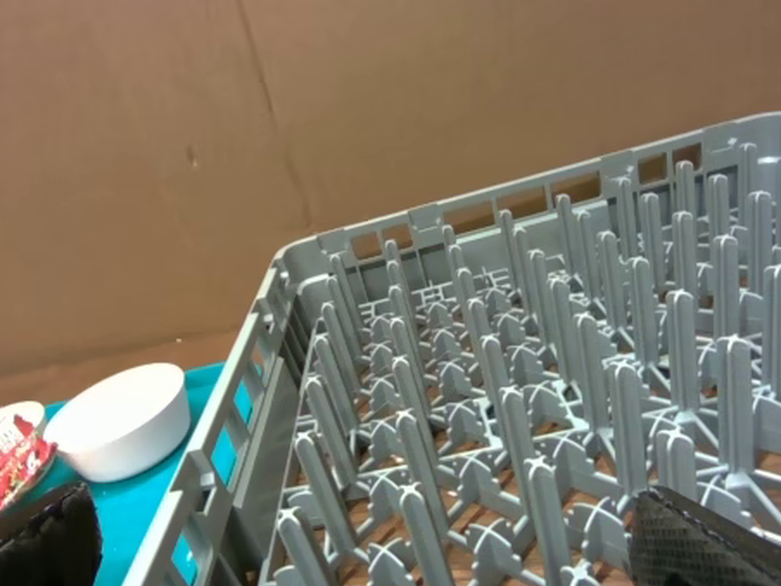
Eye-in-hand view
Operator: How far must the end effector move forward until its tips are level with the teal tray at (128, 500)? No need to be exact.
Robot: 0.26 metres along the approach axis.
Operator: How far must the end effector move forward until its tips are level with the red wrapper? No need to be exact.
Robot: 0.26 metres along the approach axis.
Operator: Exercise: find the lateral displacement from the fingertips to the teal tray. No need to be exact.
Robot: That's 0.18 metres to the left.
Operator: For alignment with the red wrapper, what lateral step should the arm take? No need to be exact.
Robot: 0.28 metres to the left or so.
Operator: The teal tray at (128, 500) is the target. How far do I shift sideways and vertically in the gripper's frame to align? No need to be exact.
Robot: Go 0.18 metres to the left and 0.24 metres down.
